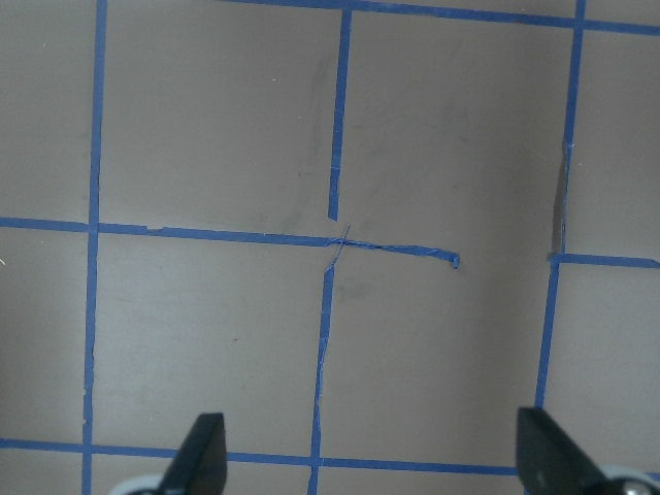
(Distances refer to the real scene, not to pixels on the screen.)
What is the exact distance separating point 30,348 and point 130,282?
0.130 m

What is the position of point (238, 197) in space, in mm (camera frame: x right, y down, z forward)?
(-101, -48, 493)

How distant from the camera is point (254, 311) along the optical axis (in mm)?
505

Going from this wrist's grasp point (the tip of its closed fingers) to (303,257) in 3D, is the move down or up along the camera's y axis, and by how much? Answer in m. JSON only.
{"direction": "up", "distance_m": 0.046}

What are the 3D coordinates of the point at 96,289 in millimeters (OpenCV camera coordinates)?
(-251, 47, 498)

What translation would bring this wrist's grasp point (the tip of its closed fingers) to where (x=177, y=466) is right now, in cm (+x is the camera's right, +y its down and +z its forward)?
(-4.9, -0.7, -4.6)

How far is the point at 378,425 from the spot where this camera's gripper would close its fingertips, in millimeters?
387

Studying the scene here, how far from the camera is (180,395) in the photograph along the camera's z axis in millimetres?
512

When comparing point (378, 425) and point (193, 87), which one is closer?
point (193, 87)

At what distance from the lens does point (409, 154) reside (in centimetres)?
49.3

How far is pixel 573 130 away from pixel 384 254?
235 millimetres

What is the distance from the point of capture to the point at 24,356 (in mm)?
503

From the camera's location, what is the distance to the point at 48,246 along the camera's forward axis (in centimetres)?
49.1

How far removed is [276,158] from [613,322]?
0.400 metres

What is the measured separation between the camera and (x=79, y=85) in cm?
47.7

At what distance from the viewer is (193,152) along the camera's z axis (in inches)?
19.17

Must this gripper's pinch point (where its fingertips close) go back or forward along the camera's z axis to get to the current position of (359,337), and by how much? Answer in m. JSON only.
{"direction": "forward", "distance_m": 0.350}

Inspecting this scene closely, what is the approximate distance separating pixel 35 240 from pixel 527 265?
51.4 centimetres

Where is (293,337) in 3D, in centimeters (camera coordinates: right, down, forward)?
(-4.6, 10.0, 50.8)

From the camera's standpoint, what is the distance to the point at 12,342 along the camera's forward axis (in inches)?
19.73

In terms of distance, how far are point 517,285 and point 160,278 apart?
377 millimetres

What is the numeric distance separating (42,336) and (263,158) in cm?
30.0

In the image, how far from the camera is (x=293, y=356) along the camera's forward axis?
51.0 cm
